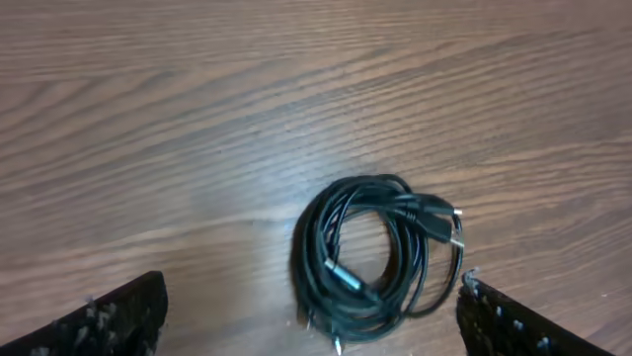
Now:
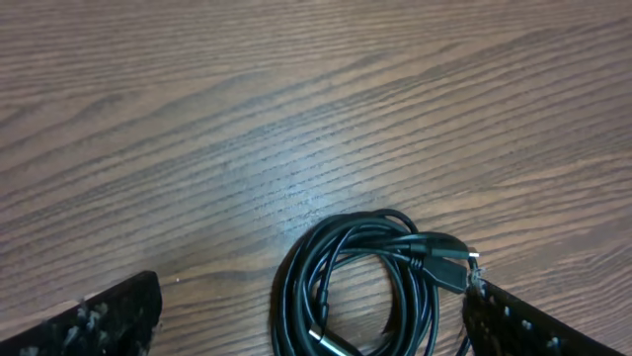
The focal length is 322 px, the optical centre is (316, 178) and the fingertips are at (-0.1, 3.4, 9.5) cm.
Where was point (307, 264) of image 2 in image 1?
[323, 212]
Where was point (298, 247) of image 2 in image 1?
[315, 202]
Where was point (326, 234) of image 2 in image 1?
[338, 191]
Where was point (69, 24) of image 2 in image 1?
[130, 12]
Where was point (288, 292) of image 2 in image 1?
[309, 233]
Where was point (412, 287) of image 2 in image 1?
[407, 238]
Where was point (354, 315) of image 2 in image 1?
[358, 261]
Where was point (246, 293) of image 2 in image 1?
[272, 237]
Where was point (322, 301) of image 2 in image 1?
[334, 242]
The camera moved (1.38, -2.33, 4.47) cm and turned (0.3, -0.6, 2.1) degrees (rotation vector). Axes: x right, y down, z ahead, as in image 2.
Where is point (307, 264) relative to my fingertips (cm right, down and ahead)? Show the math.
Same point in image 1: (323, 212)
Lens distortion: small
With the camera's turn undone = (323, 212) rotated by (-0.3, 0.6, -2.1) degrees = (328, 213)
Disparity in y = 213 − 264 = -51 px
Pixels from centre = 213 − 178 = 35 px
Depth = (focal length × move down − pixels from centre × move ahead) ÷ disparity = (322 × (-2.33) − 35 × 4.47) ÷ (-51) = (-750.26 − 156.45) ÷ (-51) = -906.71 ÷ (-51) = 17.8 cm
Right of the camera = (x − centre x) × depth ÷ focal length = (307 − 316) × 17.8 ÷ 322 = -0.5 cm
Down from the camera = (y − centre y) × depth ÷ focal length = (264 − 178) × 17.8 ÷ 322 = 4.8 cm
Offset = (right, down, depth) − fingertips = (-0.5, 4.8, 17.8) − (-0.1, 3.4, 9.5) = (-0.4, 1.4, 8.3) cm
Between the fingers? no
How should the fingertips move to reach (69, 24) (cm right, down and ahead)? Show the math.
Same point in image 1: (130, 12)
Lens distortion: small
With the camera's turn undone = (130, 12) rotated by (-0.3, 0.6, -2.1) degrees = (129, 22)
Disparity in x = 129 − 69 = 60 px
Pixels from centre = 129 − 316 = -187 px
Depth = (focal length × move right − pixels from centre × move ahead) ÷ disparity = (322 × 1.38 − (-187) × 4.47) ÷ 60 = (444.36 − (-835.89)) ÷ 60 = 1280.25 ÷ 60 = 21.3 cm
Right of the camera ≈ -16.6 cm
Down from the camera ≈ -10.3 cm
Offset = (right, down, depth) − fingertips = (-16.6, -10.3, 21.3) − (-0.1, 3.4, 9.5) = (-16.5, -13.7, 11.8) cm
Between the fingers? no
